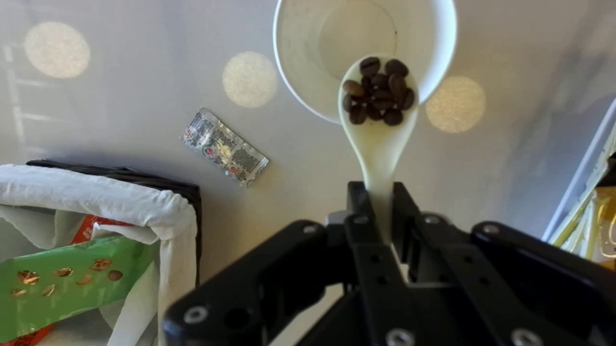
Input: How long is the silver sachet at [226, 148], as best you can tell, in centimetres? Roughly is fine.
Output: 8 centimetres
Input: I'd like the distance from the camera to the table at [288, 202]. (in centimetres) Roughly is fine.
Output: 33 centimetres
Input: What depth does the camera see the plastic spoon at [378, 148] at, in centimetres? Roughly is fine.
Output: 16 centimetres
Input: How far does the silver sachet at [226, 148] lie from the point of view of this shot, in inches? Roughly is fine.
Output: 12 inches
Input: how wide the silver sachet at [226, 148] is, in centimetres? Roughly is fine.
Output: 3 centimetres
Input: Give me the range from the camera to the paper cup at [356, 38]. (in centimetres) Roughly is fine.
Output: 27 centimetres
